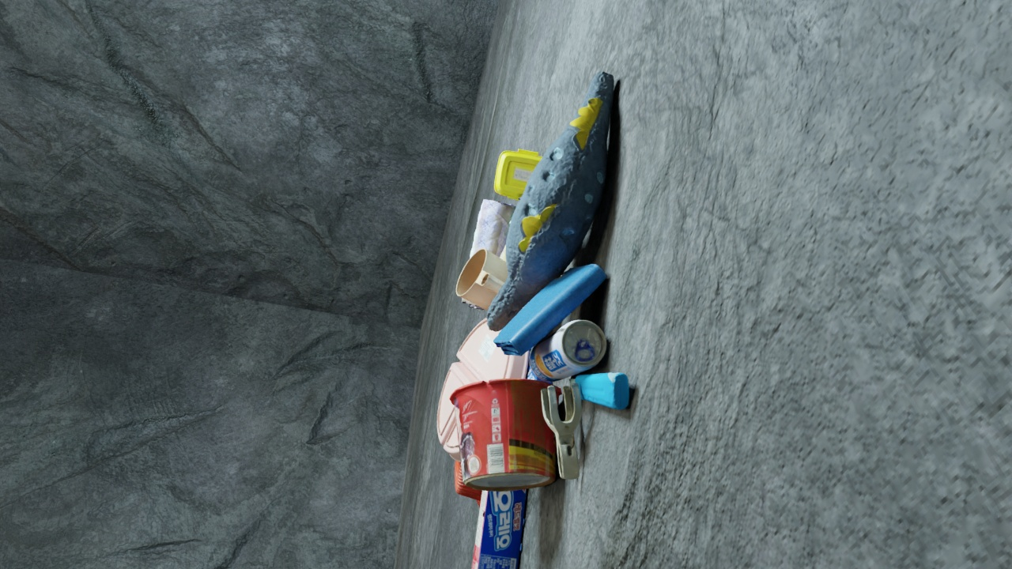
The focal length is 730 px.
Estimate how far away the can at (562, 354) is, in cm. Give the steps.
Opposite edges: (527, 375), (606, 341)
True span ~ 9.6 cm
Span in the image = sqrt((606 - 527)**2 + (375 - 341)**2) = 86 px
Distance = focal length * true span / span in the image = 730 * 9.6 / 86 = 81.5 cm
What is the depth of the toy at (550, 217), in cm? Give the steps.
Opposite edges: (613, 80), (489, 329)
True span ~ 33.8 cm
Span in the image = sqrt((613 - 489)**2 + (329 - 80)**2) = 278 px
Distance = focal length * true span / span in the image = 730 * 33.8 / 278 = 88.8 cm
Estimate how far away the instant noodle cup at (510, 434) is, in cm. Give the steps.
Opposite edges: (504, 379), (504, 490)
True span ~ 13.3 cm
Span in the image = 490 - 379 = 111 px
Distance = focal length * true span / span in the image = 730 * 13.3 / 111 = 87.5 cm
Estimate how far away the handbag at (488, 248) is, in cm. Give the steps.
Opposite edges: (506, 203), (472, 307)
True span ~ 19.6 cm
Span in the image = sqrt((506 - 472)**2 + (307 - 203)**2) = 109 px
Distance = focal length * true span / span in the image = 730 * 19.6 / 109 = 131.3 cm
